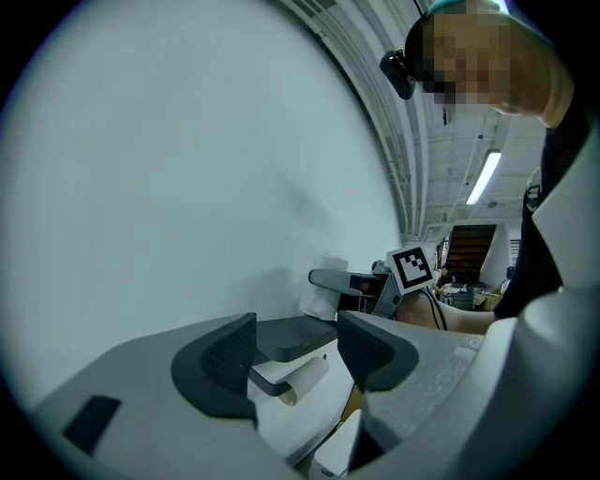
Operator: In terms of distance to the camera, which is greater: pixel x=307, y=355 or pixel x=374, y=279?
Robot: pixel x=307, y=355
Operator: What depth would a depth sensor at the camera report for pixel x=303, y=152, in centimetres? Just the number.
Robot: 31.7
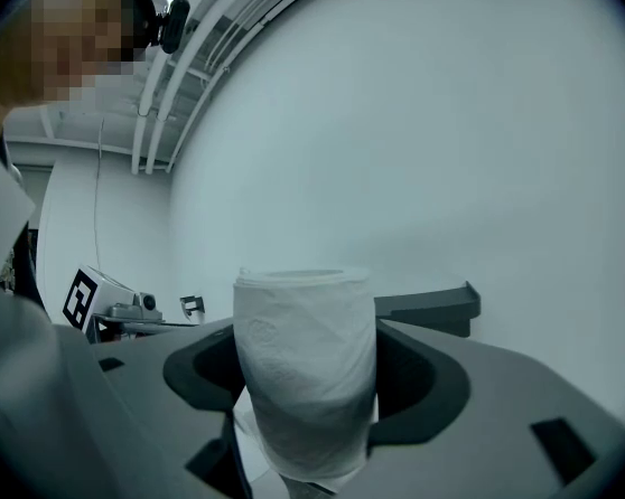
Operator: In terms of distance to the camera, which is greater: pixel x=175, y=307 or pixel x=276, y=147?
Robot: pixel x=175, y=307
Operator: What depth would a depth sensor at the camera report for pixel x=190, y=248, in centimetres? Just the number.
Robot: 101.9
